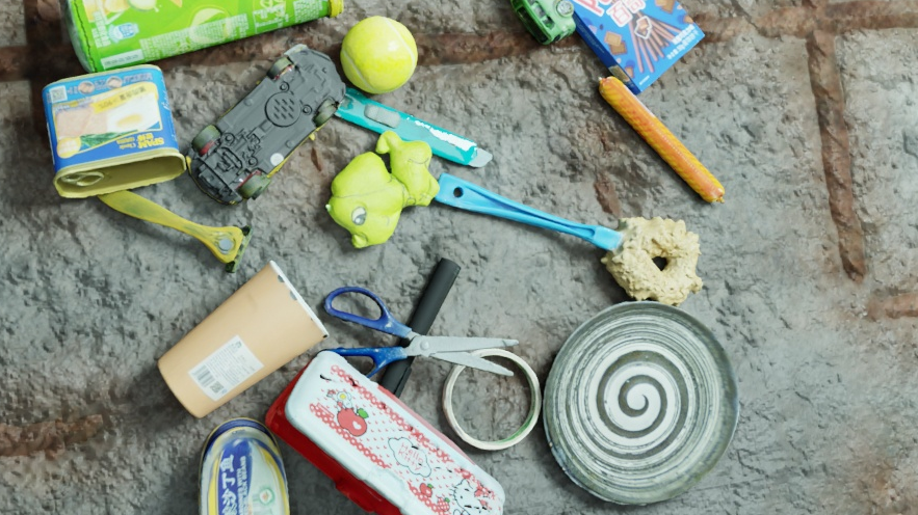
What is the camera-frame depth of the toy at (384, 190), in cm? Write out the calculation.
Opposite edges: (337, 224), (429, 146)
Real size across the view ≈ 10.4 cm
Size in pixels = √((429 − 337)² + (224 − 146)²) = 121 px
Focal length ≈ 950 px
Distance = focal length × real size ÷ size in pixels = 950 × 10.4 ÷ 121 = 81.7 cm
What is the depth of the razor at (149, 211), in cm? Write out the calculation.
Opposite edges: (98, 197), (248, 243)
Real size across the view ≈ 13.0 cm
Size in pixels = √((248 − 98)² + (243 − 197)²) = 157 px
Distance = focal length × real size ÷ size in pixels = 950 × 13.0 ÷ 157 = 78.7 cm
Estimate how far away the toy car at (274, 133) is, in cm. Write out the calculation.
Opposite edges: (201, 190), (331, 59)
Real size across the view ≈ 15.6 cm
Size in pixels = √((331 − 201)² + (190 − 59)²) = 185 px
Distance = focal length × real size ÷ size in pixels = 950 × 15.6 ÷ 185 = 80.1 cm
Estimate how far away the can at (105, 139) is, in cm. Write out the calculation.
Opposite edges: (49, 143), (173, 120)
Real size across the view ≈ 10.1 cm
Size in pixels = √((173 − 49)² + (143 − 120)²) = 126 px
Distance = focal length × real size ÷ size in pixels = 950 × 10.1 ÷ 126 = 76.2 cm
